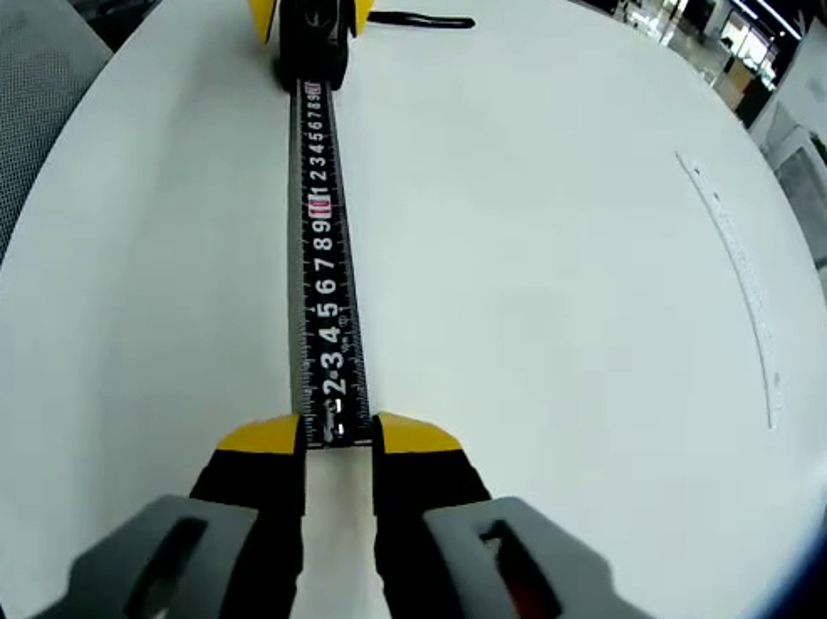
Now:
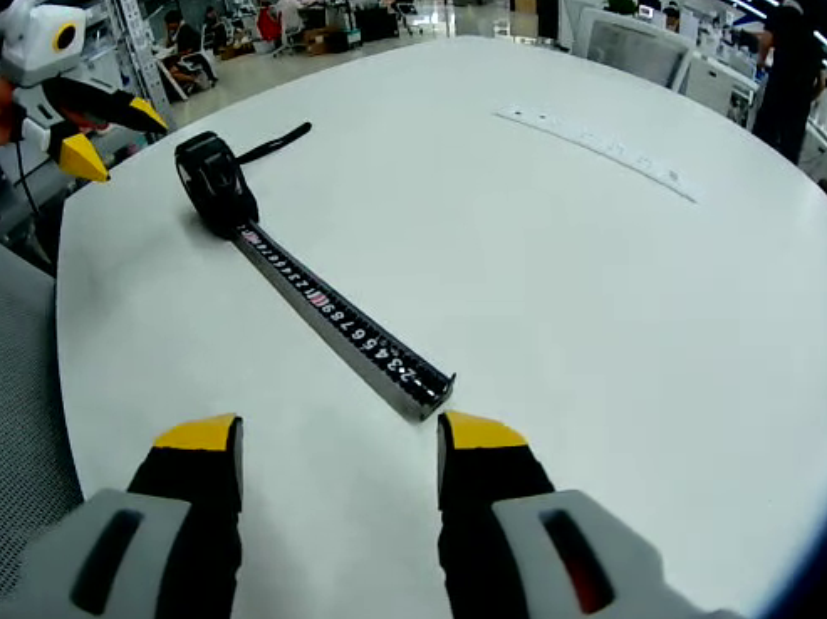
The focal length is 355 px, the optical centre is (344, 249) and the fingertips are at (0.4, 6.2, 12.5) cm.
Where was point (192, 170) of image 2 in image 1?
out of view
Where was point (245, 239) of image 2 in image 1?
[304, 97]
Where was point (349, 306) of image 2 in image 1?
[345, 240]
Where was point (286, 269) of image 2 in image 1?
[317, 148]
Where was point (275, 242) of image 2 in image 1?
[334, 119]
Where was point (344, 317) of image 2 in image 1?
[328, 249]
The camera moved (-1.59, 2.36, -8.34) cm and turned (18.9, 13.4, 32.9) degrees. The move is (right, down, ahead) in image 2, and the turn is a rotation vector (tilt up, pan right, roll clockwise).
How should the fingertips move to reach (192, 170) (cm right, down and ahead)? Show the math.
In image 1: out of view, so can't triangulate
Depth ≈ 28.8 cm
Right of the camera ≈ -13.4 cm
Down from the camera ≈ -7.0 cm
From the fingertips = (right, down, depth) - fingertips = (-13.4, -7.0, 28.8) - (0.4, 6.2, 12.5) = (-13.8, -13.2, 16.3) cm
Would the fingertips close on that exact spot? no
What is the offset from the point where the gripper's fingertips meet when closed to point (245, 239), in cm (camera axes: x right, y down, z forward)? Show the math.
In image 1: (304, 97)
Lens distortion: small
Corrected for the turn = (304, 97) rotated by (-18.9, -13.4, -32.9) degrees = (180, 280)
Disparity in x = 180 - 245 = -65 px
Pixels from centre = 180 - 344 = -164 px
Depth = (focal length * move right - pixels from centre * move ahead) / disparity = (355 * (-1.59) - (-164) * (-8.34)) / (-65) = (-564.45 - 1367.76) / (-65) = -1932.21 / (-65) = 29.7 cm
Right of the camera = (x - centre x) * depth / focal length = (245 - 344) * 29.7 / 355 = -8.3 cm
Down from the camera = (y - centre y) * depth / focal length = (239 - 249) * 29.7 / 355 = -0.8 cm
From the fingertips = (right, down, depth) - fingertips = (-8.3, -0.8, 29.7) - (0.4, 6.2, 12.5) = (-8.7, -7.0, 17.2) cm
Would the fingertips close on that exact spot? no
